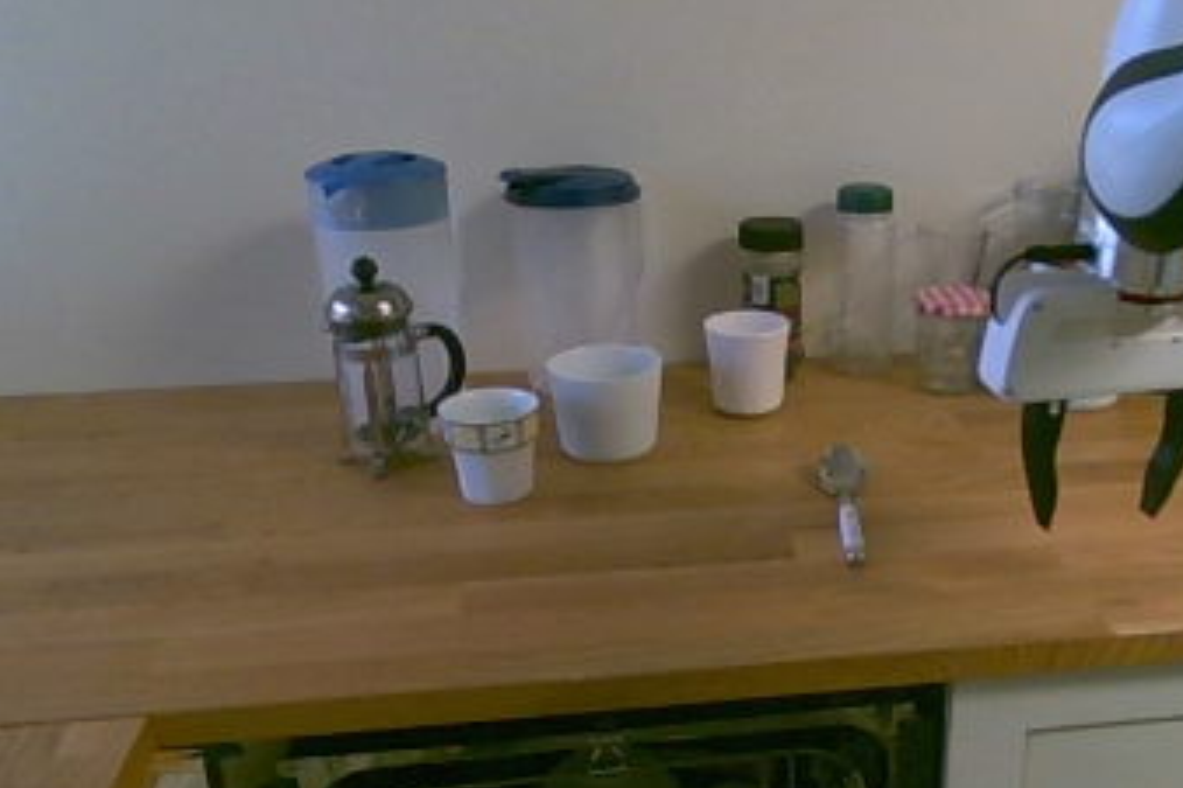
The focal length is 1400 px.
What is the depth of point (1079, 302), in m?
0.863
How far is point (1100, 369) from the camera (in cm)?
89.0
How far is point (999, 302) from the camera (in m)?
0.862
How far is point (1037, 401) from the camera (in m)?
0.895
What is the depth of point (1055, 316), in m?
0.865
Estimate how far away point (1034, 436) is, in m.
0.917
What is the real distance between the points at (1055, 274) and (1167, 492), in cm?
18.9
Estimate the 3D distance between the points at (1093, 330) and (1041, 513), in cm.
13.1
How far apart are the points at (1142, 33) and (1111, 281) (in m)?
0.143
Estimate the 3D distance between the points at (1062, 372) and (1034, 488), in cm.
9.2
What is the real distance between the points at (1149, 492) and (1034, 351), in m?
0.166
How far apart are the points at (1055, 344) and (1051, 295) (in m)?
0.033
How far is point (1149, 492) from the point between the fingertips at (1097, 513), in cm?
4.2
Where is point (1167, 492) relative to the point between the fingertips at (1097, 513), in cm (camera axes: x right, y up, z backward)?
4.7, 1.4, 0.3
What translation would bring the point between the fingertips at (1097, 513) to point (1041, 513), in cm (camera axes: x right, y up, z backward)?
-4.3, 0.0, 2.5
